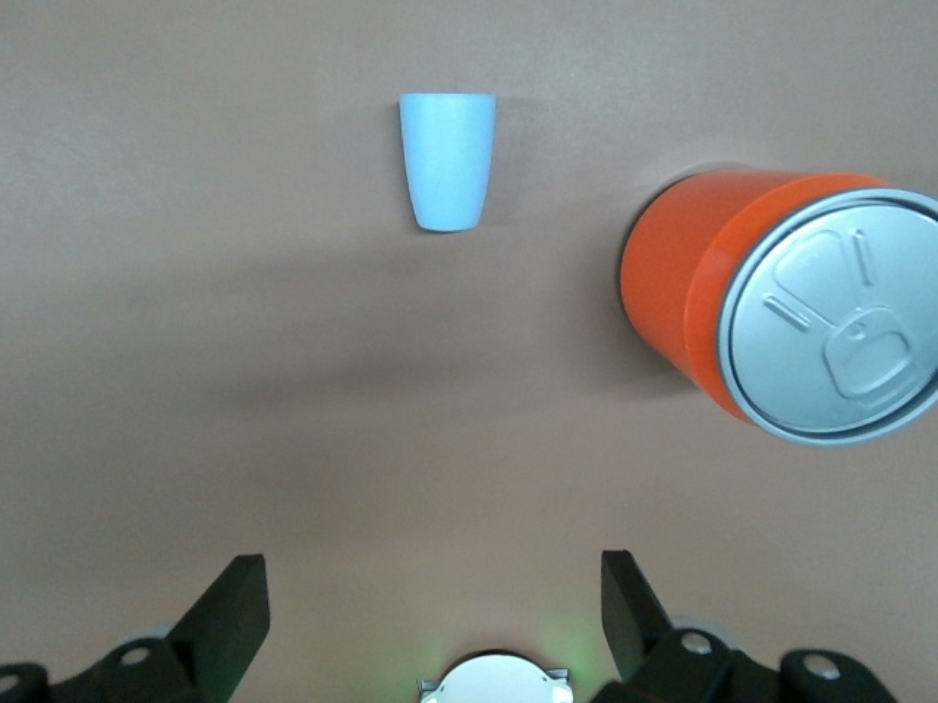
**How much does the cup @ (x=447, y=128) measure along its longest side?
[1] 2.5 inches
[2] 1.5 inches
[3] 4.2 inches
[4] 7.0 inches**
3

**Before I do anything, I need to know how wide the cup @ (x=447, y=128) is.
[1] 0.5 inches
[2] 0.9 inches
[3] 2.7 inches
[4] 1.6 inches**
3

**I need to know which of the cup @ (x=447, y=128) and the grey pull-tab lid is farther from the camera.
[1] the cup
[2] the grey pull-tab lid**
1

